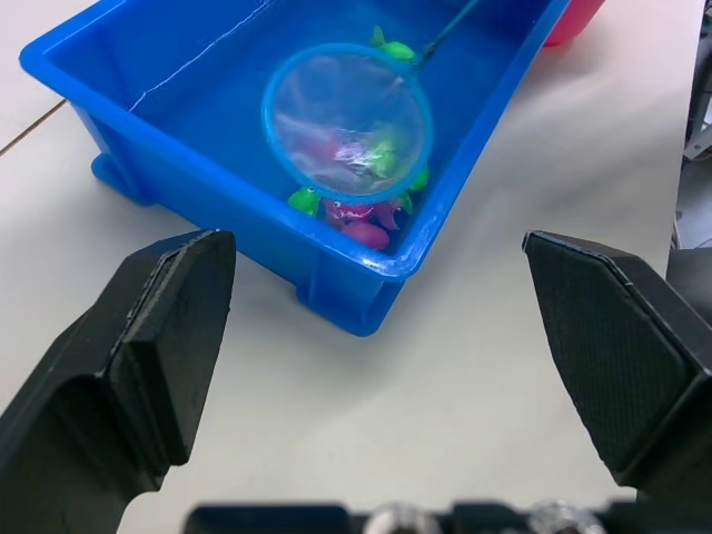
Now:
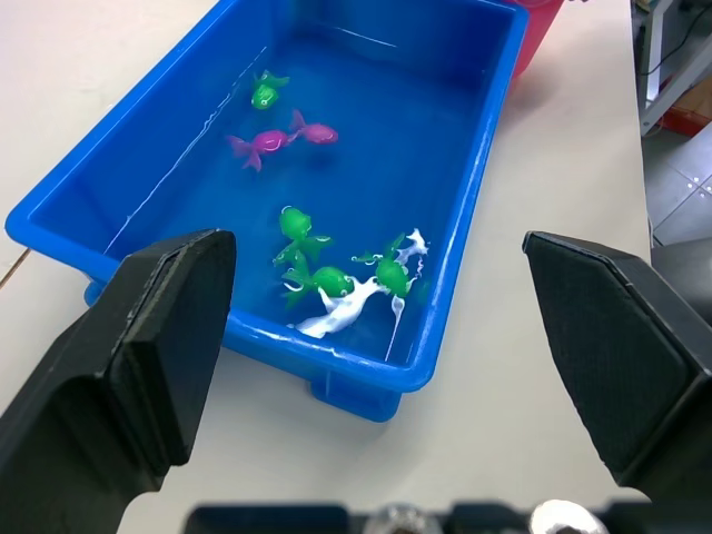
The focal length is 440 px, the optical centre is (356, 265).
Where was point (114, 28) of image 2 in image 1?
out of view
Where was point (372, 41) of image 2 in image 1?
out of view
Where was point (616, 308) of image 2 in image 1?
on the gripper
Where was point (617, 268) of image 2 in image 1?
on the gripper
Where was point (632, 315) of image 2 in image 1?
on the gripper
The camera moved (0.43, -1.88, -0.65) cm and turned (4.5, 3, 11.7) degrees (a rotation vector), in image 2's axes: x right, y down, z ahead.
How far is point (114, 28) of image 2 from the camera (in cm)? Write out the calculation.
Same point in image 1: out of view, so can't triangulate
Estimated depth ≈ 35.9 cm
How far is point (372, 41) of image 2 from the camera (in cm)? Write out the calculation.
Same point in image 1: out of view, so can't triangulate
Estimated depth ≈ 34.9 cm
